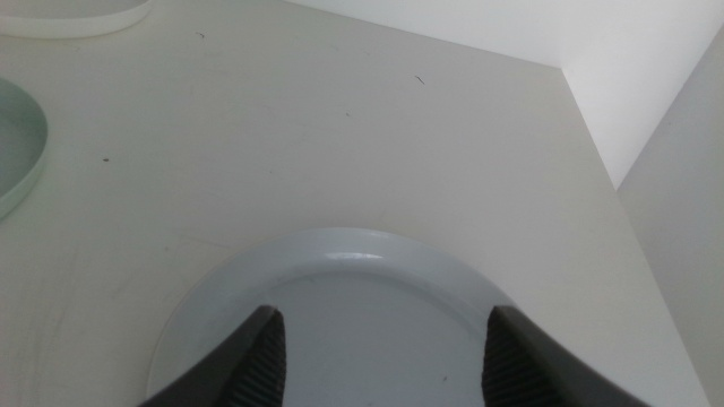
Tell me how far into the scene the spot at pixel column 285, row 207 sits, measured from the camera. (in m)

roughly 0.333 metres

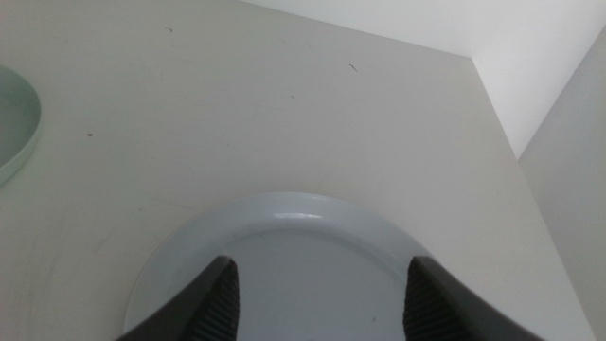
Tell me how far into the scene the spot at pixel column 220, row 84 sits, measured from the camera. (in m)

roughly 0.422 metres

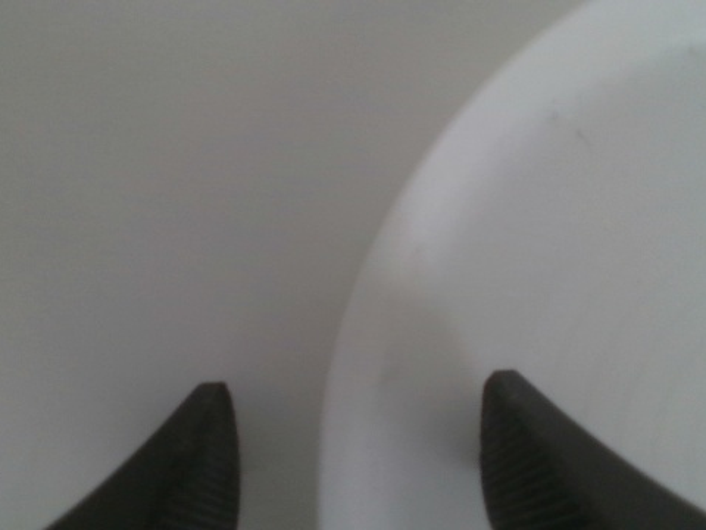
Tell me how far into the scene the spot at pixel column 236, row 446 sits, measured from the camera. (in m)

roughly 0.118 metres

